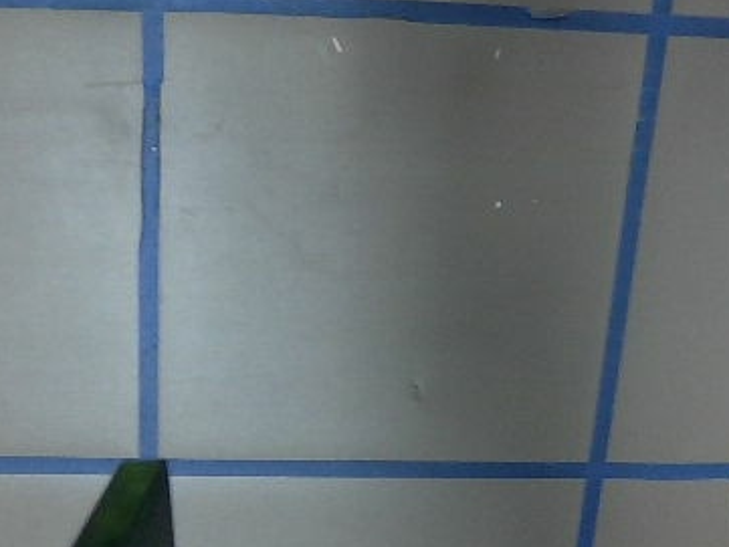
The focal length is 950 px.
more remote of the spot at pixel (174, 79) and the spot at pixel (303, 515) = the spot at pixel (303, 515)
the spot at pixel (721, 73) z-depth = 45.5 cm
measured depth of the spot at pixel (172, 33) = 43.3 cm
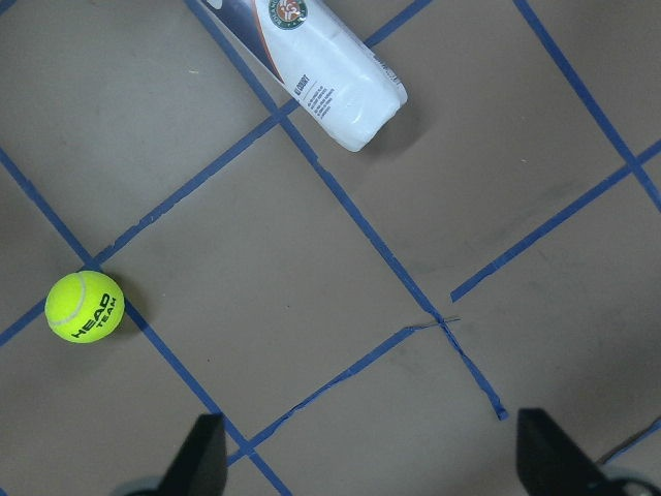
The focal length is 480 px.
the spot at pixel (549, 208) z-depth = 46.6 cm
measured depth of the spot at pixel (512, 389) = 48.8 cm
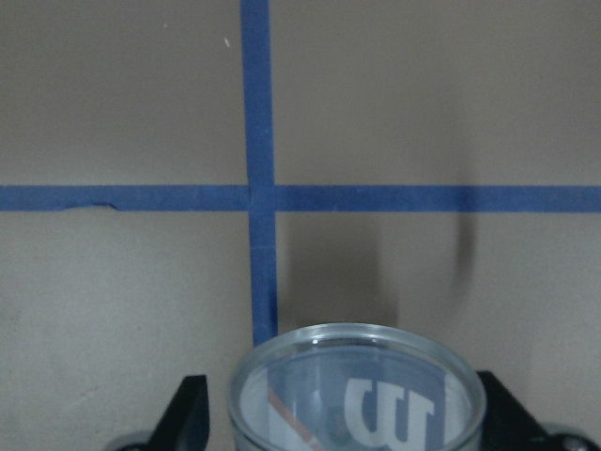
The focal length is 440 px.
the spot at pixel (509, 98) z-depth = 15.6 cm
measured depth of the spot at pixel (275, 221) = 16.7 cm
